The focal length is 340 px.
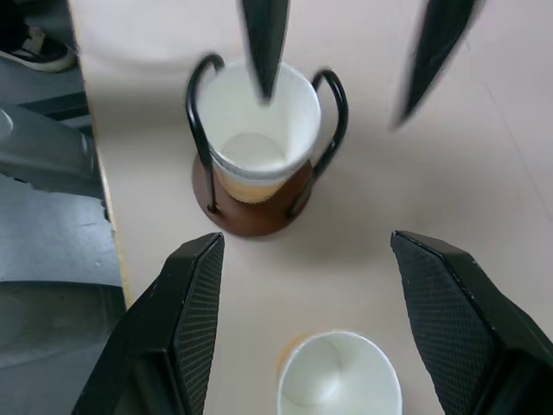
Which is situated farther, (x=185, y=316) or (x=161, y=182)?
(x=161, y=182)

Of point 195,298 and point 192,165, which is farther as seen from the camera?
point 192,165

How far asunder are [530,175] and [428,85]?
12.69 inches

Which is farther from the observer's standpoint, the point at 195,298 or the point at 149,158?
the point at 149,158

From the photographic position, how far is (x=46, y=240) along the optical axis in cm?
95.0

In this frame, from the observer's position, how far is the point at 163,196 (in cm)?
30.6

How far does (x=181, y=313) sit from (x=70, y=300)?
46.4 centimetres

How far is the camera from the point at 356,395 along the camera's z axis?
25.0 cm

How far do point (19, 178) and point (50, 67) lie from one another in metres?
0.767

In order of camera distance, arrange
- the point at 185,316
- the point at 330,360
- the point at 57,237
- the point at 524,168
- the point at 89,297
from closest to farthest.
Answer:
the point at 185,316 < the point at 330,360 < the point at 524,168 < the point at 89,297 < the point at 57,237

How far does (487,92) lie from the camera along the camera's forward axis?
370 mm

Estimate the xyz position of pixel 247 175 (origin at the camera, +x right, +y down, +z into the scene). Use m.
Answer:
(-0.015, -0.020, 0.203)

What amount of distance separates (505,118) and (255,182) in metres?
0.313

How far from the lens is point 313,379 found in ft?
0.908

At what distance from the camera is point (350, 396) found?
256 mm

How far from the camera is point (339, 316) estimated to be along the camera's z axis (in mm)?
299

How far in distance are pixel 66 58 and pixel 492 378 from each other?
1252 mm

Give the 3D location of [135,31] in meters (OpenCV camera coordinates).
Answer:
(-0.139, -0.179, 0.341)

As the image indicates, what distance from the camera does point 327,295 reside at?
0.302m

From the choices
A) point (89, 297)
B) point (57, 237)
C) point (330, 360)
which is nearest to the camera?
point (330, 360)

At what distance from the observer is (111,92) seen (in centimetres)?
32.4

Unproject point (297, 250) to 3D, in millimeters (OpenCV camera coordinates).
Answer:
(22, 37, 306)

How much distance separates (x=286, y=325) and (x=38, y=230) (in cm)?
94.2
